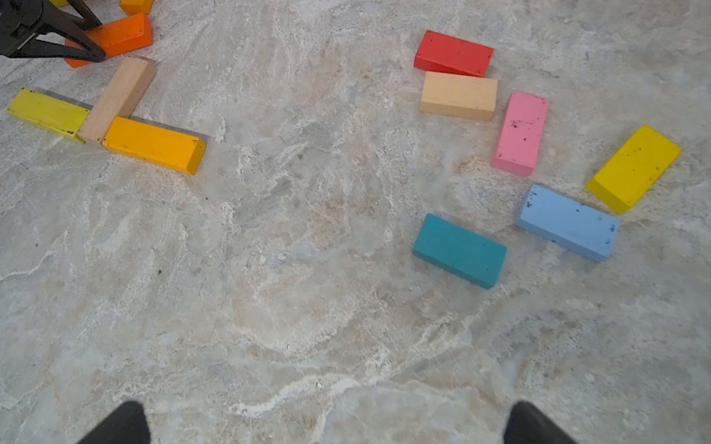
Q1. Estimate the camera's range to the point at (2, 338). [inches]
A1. I'd estimate 11.6 inches.

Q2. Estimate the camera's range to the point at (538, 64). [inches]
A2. I'd estimate 13.5 inches.

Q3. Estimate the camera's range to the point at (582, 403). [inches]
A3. I'd estimate 10.4 inches.

